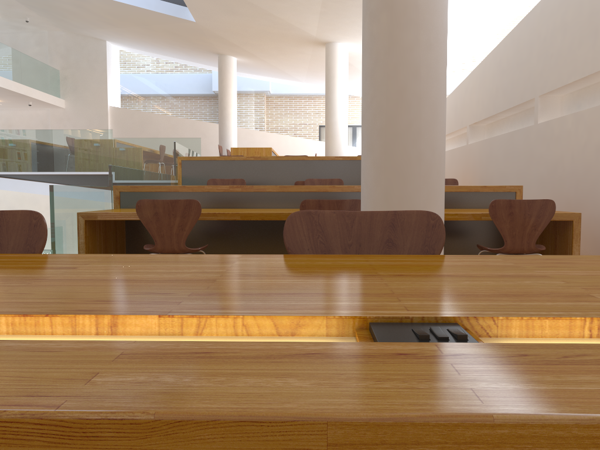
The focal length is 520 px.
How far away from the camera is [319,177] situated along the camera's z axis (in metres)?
6.86

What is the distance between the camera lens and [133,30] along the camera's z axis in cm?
1140

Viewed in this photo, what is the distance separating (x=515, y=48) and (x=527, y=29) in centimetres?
30

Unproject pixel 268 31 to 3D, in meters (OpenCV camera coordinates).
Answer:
(-0.56, -3.47, 9.33)

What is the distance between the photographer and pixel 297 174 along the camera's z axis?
22.5 feet

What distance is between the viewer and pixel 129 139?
9419mm

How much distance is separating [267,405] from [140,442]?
76 mm

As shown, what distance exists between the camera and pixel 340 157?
6825 millimetres

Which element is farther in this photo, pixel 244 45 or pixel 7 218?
pixel 244 45

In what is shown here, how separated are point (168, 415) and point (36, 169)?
10.4 meters

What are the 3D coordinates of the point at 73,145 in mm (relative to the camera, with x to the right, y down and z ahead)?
(-4117, -1454, 9446)

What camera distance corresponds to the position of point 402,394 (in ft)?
1.08

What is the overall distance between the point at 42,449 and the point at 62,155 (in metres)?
10.2

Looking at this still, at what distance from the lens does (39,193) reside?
9.53 m

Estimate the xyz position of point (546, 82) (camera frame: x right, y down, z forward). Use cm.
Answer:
(227, -131, 479)

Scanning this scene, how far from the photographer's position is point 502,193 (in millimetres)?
4019

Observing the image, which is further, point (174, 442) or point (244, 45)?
point (244, 45)

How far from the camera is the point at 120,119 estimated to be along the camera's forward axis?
13.8m

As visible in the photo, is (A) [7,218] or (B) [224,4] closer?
(A) [7,218]

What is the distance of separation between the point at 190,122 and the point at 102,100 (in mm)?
2383

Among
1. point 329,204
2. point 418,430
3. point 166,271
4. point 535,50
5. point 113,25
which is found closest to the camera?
point 418,430

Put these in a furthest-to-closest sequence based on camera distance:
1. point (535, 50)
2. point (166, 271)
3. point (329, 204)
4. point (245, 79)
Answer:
point (245, 79)
point (535, 50)
point (329, 204)
point (166, 271)

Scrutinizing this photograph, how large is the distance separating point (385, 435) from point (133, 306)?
369 mm
